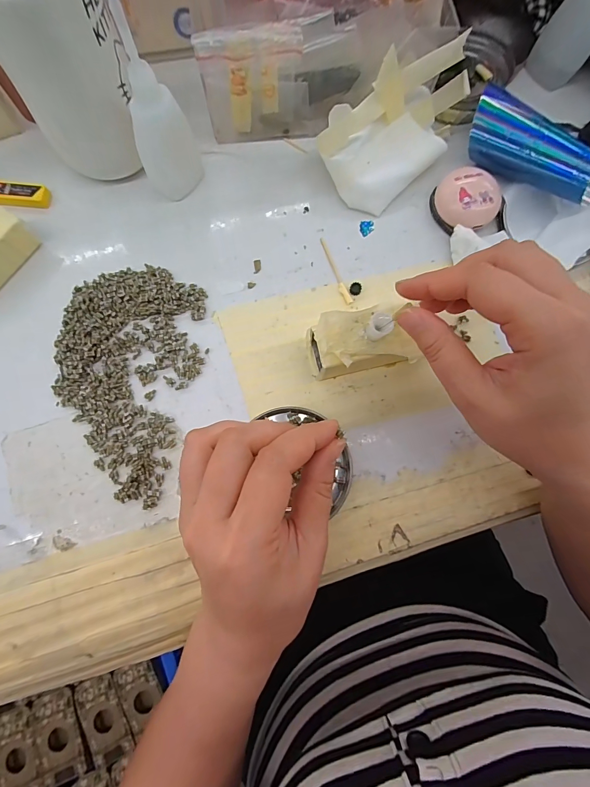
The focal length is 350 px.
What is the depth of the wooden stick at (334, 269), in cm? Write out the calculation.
Edge pixels: (320, 240), (351, 304)
Physical size ≈ 5.5 cm
Apparent size = sqrt((351 - 320)^2 + (304 - 240)^2) = 71 px
Depth = focal length * physical size / apparent size = 350 * 5.5 / 71 = 27.1 cm
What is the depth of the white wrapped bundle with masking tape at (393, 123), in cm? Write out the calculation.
Edge pixels: (469, 30), (331, 178)
Physical size ≈ 15.2 cm
Apparent size = sqrt((469 - 331)^2 + (178 - 30)^2) = 202 px
Depth = focal length * physical size / apparent size = 350 * 15.2 / 202 = 26.3 cm
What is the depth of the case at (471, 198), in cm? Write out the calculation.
Edge pixels: (431, 198), (502, 197)
Physical size ≈ 5.6 cm
Apparent size = sqrt((502 - 431)^2 + (198 - 197)^2) = 71 px
Depth = focal length * physical size / apparent size = 350 * 5.6 / 71 = 27.6 cm
